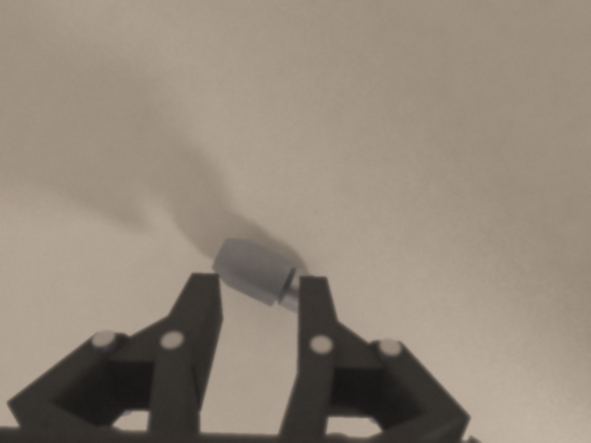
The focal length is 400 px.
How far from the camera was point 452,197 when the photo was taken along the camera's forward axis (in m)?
0.139

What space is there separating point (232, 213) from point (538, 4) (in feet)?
0.398

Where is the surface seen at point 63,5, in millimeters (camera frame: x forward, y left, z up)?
(130, 75, 70)

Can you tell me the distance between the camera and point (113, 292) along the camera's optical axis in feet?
0.475

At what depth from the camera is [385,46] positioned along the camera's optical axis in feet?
0.433

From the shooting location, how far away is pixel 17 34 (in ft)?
0.431

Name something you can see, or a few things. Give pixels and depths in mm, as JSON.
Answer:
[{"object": "plug", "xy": [259, 272], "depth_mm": 126}]

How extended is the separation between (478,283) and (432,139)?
54 millimetres

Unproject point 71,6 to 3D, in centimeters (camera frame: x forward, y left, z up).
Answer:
(13.0, 7.2, 6.9)

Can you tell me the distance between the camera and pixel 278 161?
0.452 ft

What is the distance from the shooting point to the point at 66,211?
0.460 feet

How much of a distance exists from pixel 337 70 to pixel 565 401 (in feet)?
0.484

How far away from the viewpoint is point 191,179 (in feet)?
0.455

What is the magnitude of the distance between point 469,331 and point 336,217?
0.065 meters

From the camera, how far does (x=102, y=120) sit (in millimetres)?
136
